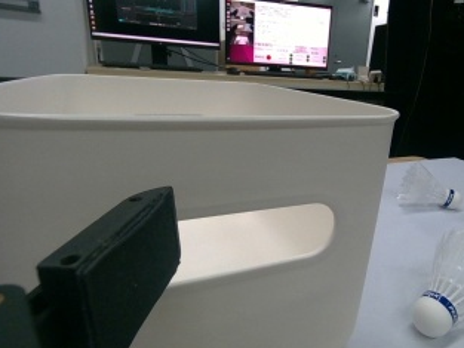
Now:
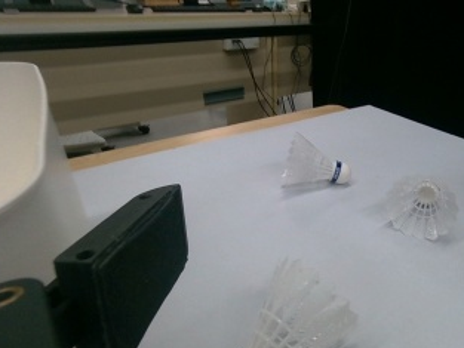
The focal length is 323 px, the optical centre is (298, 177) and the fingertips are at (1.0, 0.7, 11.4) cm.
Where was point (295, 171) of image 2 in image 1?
[411, 193]
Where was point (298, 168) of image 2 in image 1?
[415, 191]
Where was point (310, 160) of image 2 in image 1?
[426, 185]
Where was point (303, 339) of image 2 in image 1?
out of view
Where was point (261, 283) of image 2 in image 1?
[410, 264]
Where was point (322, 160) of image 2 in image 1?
[435, 187]
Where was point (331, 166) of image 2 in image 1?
[445, 192]
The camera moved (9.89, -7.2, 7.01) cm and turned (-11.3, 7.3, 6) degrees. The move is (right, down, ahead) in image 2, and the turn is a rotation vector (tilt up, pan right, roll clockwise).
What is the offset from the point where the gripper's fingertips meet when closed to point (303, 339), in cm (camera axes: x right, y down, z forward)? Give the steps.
Match in image 1: out of view, so can't triangulate
Depth by eye ~ 18.2 cm
Right of the camera = (x - centre x) * depth / focal length = (303 - 298) * 18.2 / 323 = 0.3 cm
Down from the camera = (y - centre y) * depth / focal length = (339 - 177) * 18.2 / 323 = 9.1 cm
From the fingertips = (right, down, depth) - fingertips = (0.3, 9.1, 18.2) - (1.0, 0.7, 11.4) = (-0.7, 8.4, 6.8) cm
Is that point where the fingertips would close? no
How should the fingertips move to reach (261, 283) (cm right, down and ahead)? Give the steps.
Match in image 1: (410, 264)
Lens distortion: small
Without the rotation = (410, 264) rotated by (11.3, -7.3, -6) degrees = (368, 187)
Disparity in x = 368 - 261 = 107 px
Pixels from centre = 368 - 298 = 70 px
Depth = (focal length * move right - pixels from centre * move ahead) / disparity = (323 * 9.89 - 70 * 7.01) / 107 = (3194.47 - 490.7) / 107 = 2703.77 / 107 = 25.3 cm
Right of the camera = (x - centre x) * depth / focal length = (261 - 298) * 25.3 / 323 = -2.9 cm
Down from the camera = (y - centre y) * depth / focal length = (283 - 177) * 25.3 / 323 = 8.3 cm
From the fingertips = (right, down, depth) - fingertips = (-2.9, 8.3, 25.3) - (1.0, 0.7, 11.4) = (-3.9, 7.6, 13.9) cm
Is that point where the fingertips would close? no
